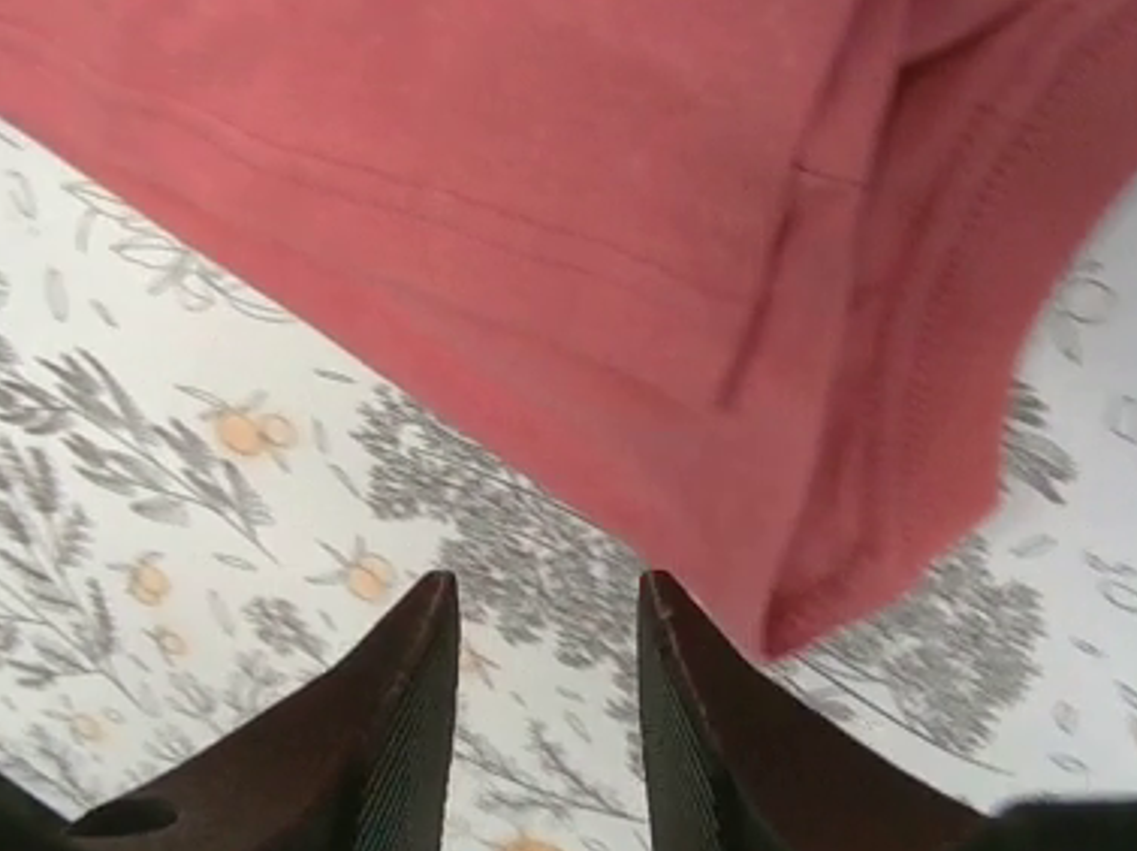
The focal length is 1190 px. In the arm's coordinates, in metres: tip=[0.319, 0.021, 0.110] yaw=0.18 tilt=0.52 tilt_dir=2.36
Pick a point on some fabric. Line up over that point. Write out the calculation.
Fabric: pixel (671, 76)
Spot straight below the gripper: (694, 358)
Error right in the image ≈ -0.005 m
Error up in the image ≈ 0.053 m
Image right, in the arm's axes = (cos(yaw), sin(yaw)) = (cos(0.18), sin(0.18)) = (0.984, 0.179)
Image up, in the arm's axes = (-sin(yaw), cos(yaw)) = (-0.179, 0.984)
Move = error right × image right + error up × image up = -0.005 × (0.984, 0.179) + 0.053 × (-0.179, 0.984) = (-0.014, 0.051) m
Goal = tip + move = (0.319, 0.021) + (-0.014, 0.051) = (0.305, 0.072) m
Distance to move = √((-0.014)² + 0.051²) = 0.053 m
Lined up before the move (within 0.02 m)? 0.053 ≥ 0.02, so no
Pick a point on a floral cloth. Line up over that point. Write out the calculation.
Floral cloth: pixel (55, 478)
Spot straight below the gripper: (694, 358)
Error right in the image ≈ -0.173 m
Error up in the image ≈ -0.060 m
Image right, in the arm's axes = (cos(yaw), sin(yaw)) = (cos(0.18), sin(0.18)) = (0.984, 0.179)
Image up, in the arm's axes = (-sin(yaw), cos(yaw)) = (-0.179, 0.984)
Move = error right × image right + error up × image up = -0.173 × (0.984, 0.179) + (-0.060) × (-0.179, 0.984) = (-0.159, -0.090) m
Goal = tip + move = (0.319, 0.021) + (-0.159, -0.090) = (0.160, -0.069) m
Distance to move = √((-0.159)² + (-0.090)²) = 0.183 m
Lined up before the move (within 0.02 m)? 0.183 ≥ 0.02, so no
